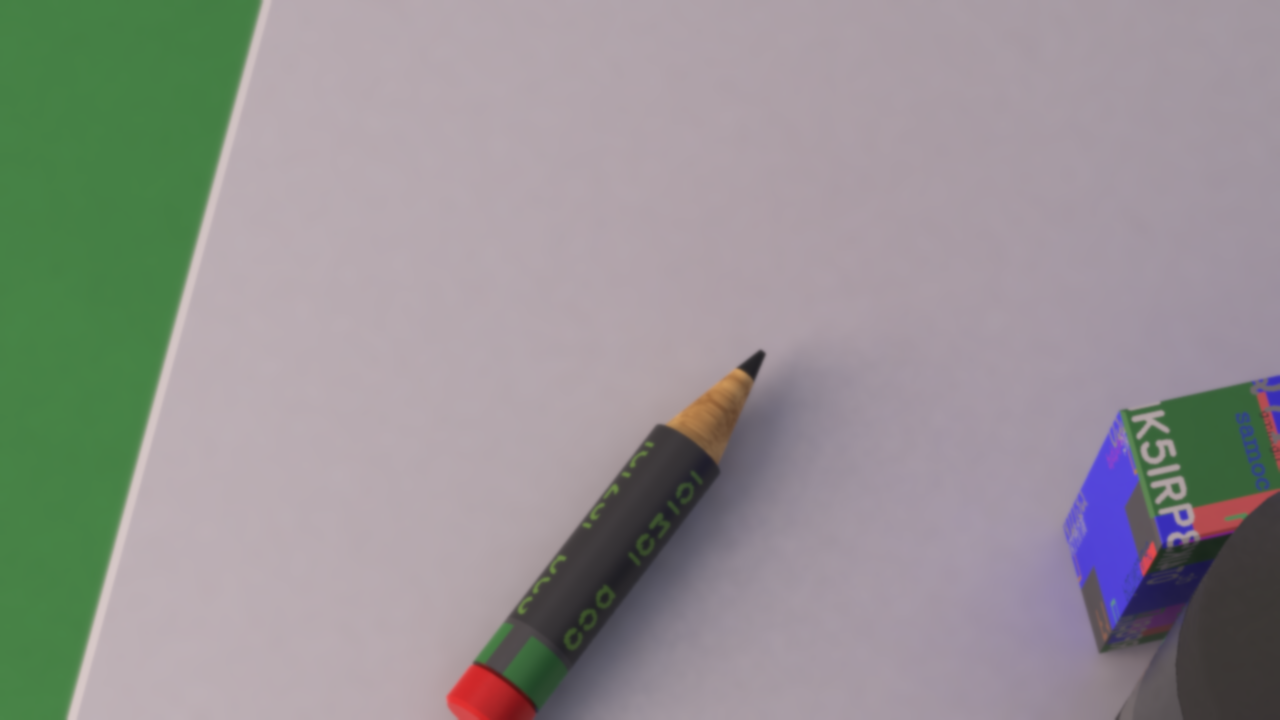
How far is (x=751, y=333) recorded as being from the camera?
862 millimetres

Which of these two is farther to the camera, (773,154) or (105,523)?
(105,523)

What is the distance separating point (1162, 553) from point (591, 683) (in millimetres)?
123

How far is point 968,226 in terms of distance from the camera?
0.87 metres

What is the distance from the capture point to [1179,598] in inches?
32.06

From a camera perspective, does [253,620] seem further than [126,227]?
No

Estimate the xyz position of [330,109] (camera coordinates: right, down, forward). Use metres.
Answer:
(-0.062, -0.050, 0.873)

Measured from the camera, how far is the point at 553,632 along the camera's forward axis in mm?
825

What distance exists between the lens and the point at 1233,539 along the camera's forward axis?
70.6 centimetres

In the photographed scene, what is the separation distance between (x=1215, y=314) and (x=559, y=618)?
0.486 feet

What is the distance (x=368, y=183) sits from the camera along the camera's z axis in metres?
0.87

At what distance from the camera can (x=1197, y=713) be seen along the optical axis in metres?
0.71

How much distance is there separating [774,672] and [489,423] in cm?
7.4

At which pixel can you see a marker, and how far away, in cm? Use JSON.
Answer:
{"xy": [603, 558], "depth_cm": 83.0}

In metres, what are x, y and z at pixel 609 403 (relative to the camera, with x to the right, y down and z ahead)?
(-0.006, 0.009, 0.856)

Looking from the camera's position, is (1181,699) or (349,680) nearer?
(1181,699)

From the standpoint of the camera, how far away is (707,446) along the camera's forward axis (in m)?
0.84

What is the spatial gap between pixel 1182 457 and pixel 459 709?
14.7 cm
